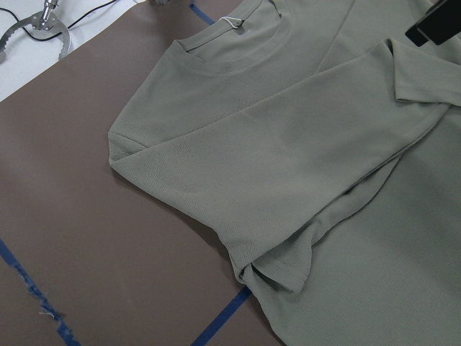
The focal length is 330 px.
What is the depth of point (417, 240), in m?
0.37
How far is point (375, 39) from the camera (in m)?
0.48
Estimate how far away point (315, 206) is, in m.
0.39
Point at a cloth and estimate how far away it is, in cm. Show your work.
Pixel: (269, 142)
Opposite edges: (168, 49), (380, 187)
Apparent size = √((380 − 168)² + (187 − 49)²) = 253 px
Physical size ≈ 33.7 cm
Distance from the camera = focal length × physical size / apparent size = 330 × 33.7 / 253 = 44.0 cm
